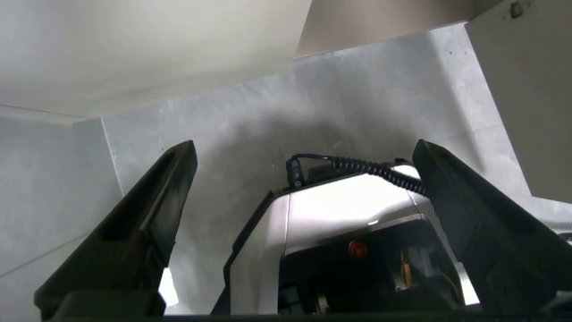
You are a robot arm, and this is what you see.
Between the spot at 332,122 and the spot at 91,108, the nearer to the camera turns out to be the spot at 91,108.
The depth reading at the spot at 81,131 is 57.1 centimeters.
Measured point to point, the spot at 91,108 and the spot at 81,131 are 17.1 centimeters apart.
